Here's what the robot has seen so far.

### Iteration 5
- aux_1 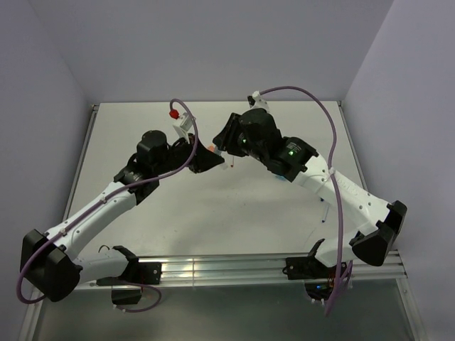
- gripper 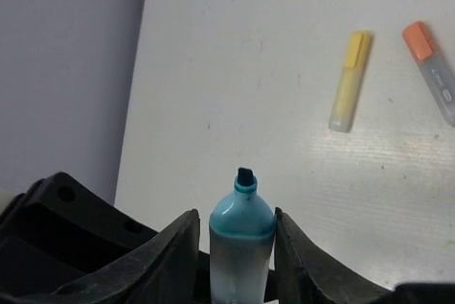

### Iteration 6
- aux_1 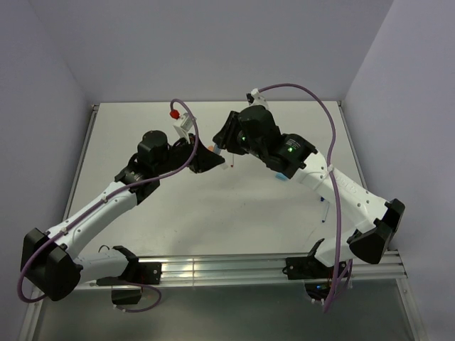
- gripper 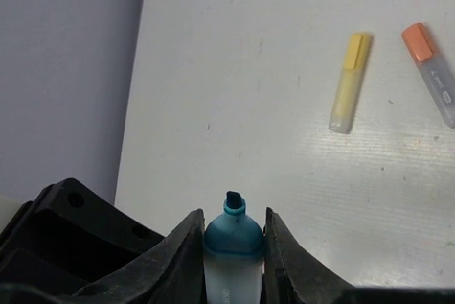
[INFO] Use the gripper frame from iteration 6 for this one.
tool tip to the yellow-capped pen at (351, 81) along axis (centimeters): 28.9
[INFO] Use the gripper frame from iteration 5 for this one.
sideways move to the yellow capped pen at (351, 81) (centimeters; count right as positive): 12.4
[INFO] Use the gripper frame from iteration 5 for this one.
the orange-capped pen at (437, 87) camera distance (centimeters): 38.2
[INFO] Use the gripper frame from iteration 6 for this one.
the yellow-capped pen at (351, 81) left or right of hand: right
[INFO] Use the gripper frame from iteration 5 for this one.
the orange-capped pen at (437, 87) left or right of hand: right
